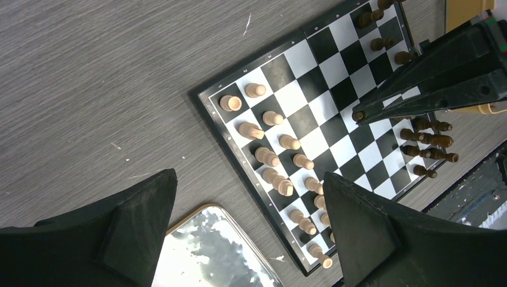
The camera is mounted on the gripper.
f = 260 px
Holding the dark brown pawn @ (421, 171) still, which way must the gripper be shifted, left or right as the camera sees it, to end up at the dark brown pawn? right
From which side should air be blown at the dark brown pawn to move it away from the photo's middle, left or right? left
